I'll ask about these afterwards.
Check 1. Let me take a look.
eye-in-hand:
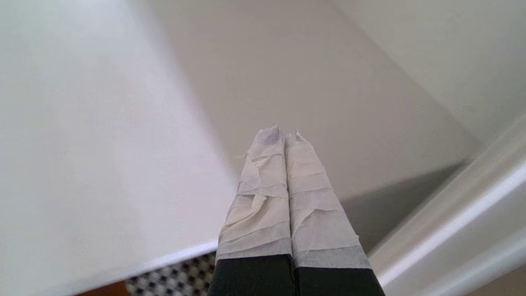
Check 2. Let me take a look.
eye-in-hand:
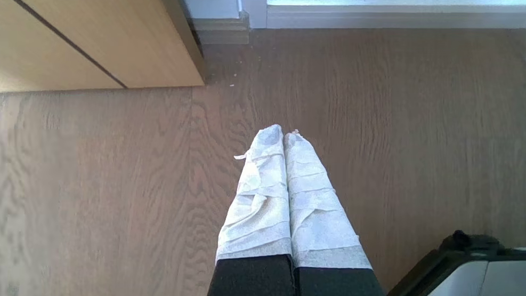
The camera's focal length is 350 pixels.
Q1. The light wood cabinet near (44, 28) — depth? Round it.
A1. ~43 centimetres

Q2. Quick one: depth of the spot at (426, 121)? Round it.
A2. ~69 centimetres

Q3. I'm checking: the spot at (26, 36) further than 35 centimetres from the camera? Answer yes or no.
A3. Yes

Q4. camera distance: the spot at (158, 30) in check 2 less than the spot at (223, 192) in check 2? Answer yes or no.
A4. Yes

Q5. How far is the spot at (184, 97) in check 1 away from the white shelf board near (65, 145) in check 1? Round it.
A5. ~11 centimetres

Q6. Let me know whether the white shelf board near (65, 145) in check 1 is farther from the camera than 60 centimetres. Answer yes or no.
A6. No

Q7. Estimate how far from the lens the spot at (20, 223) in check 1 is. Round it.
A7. ~23 centimetres

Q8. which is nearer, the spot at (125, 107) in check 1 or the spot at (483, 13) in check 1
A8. The spot at (125, 107) in check 1

